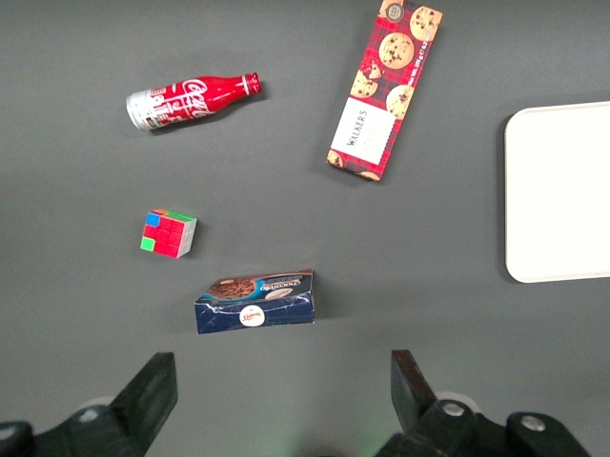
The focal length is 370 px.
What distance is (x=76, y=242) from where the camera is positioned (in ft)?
1.778

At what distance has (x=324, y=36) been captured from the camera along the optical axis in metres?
0.497

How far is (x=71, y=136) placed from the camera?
1.688ft

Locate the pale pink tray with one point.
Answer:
(559,190)

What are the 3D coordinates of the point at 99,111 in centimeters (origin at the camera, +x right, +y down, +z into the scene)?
(-29.0, -17.0, 51.2)

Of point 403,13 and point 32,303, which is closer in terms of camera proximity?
point 403,13

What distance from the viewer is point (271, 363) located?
1.894ft

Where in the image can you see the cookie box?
[254,302]

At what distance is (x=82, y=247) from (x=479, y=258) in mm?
585

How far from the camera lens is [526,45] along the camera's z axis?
1.615 ft

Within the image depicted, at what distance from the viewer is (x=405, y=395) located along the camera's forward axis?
0.403 ft

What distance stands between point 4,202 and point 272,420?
0.519m

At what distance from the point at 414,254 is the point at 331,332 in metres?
0.173

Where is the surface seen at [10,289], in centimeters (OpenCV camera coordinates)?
(-44.9, 8.5, 55.6)

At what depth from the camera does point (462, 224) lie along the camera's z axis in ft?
1.757

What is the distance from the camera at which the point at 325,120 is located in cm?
51.7

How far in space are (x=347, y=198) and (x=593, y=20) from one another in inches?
15.37

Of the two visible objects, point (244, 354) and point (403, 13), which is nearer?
point (403, 13)
